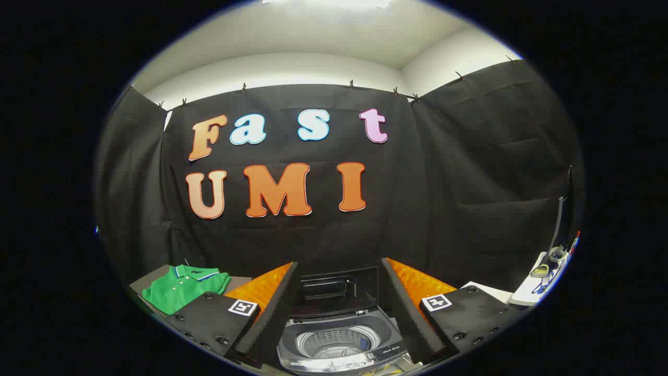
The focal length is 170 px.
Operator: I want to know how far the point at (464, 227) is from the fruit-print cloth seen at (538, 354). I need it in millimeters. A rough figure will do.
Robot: not in this picture
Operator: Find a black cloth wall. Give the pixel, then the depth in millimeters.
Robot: (469, 183), 825 millimeters
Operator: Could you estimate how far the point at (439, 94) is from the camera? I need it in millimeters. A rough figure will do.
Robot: approx. 964 millimeters
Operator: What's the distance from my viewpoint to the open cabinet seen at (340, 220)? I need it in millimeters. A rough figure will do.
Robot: not in view
